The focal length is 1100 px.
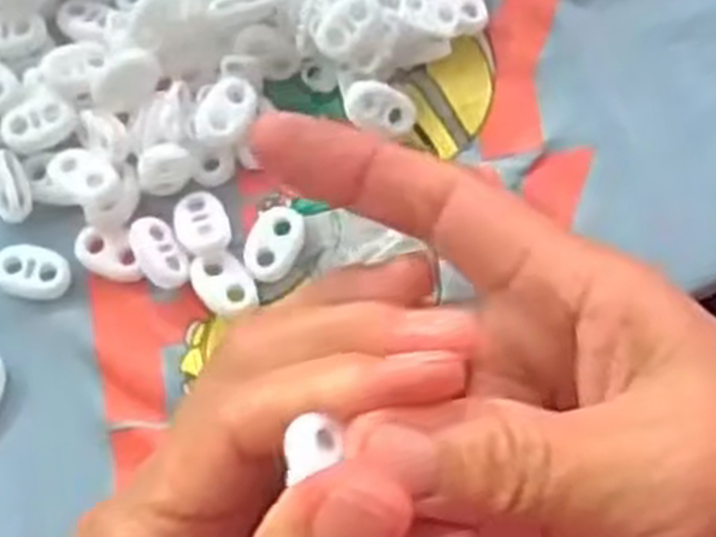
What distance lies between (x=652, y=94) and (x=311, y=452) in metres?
0.182

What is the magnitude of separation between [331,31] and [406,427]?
0.148 meters

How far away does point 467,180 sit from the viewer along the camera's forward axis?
0.243 m

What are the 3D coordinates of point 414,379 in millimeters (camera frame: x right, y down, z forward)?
(11, 21, 215)

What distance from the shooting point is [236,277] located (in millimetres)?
326

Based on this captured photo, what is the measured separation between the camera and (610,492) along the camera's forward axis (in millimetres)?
210

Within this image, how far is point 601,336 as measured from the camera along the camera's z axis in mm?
231

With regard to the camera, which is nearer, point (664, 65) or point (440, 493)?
point (440, 493)

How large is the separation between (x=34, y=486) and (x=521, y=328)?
0.157 m

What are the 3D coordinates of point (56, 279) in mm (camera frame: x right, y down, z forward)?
(-88, 3, 327)

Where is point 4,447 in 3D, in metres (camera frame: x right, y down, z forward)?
(-0.101, 0.051, 0.324)

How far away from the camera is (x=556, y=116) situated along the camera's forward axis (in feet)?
1.101

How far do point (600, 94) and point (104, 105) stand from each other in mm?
151

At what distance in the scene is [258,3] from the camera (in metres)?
0.323

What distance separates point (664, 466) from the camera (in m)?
0.208

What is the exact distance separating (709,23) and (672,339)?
0.152 meters

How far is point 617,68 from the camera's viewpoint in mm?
338

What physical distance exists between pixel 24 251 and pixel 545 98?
0.163m

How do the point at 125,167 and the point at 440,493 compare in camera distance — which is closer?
the point at 440,493

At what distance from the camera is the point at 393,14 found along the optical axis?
1.074 feet
